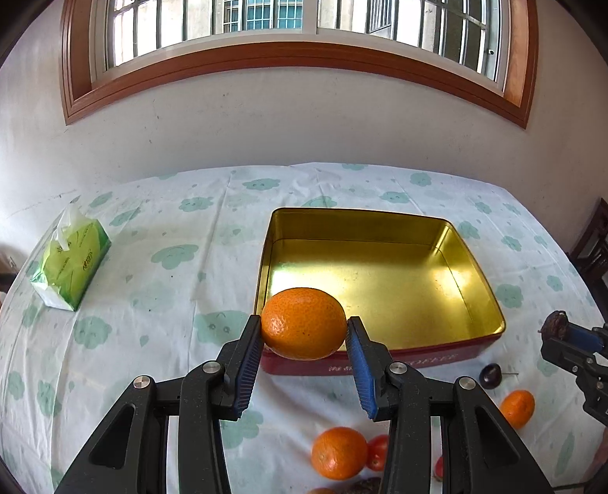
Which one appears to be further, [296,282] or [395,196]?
[395,196]

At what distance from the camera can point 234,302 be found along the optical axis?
240mm

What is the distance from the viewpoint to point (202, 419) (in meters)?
0.047

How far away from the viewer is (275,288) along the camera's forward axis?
0.839ft

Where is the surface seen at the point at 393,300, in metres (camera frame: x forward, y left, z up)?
(0.248, -0.098, -0.059)

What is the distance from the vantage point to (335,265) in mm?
283

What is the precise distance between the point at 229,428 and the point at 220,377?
0.132 m

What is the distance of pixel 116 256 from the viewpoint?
28.0cm

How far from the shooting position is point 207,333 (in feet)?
0.685

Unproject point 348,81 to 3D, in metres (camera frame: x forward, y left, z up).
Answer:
(0.483, -0.109, 0.412)

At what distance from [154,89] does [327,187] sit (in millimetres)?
530

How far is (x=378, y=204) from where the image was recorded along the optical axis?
39.7 cm

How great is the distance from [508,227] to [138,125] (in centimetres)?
95.8

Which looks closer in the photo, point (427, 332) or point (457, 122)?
point (427, 332)

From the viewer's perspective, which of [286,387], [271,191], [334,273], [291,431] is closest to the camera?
[291,431]

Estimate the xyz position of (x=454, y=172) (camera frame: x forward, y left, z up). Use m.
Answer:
(0.650, -0.492, 0.253)

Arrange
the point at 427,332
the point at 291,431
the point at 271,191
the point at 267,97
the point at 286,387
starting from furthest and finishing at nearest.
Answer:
the point at 267,97 > the point at 271,191 > the point at 427,332 > the point at 286,387 > the point at 291,431

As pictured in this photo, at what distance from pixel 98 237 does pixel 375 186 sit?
1.624 ft

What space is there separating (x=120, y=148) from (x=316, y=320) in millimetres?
767

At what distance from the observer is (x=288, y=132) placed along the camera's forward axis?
1.852ft

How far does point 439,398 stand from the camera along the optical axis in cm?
5.8

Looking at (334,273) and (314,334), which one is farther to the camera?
(334,273)

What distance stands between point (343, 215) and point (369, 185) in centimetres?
20.8
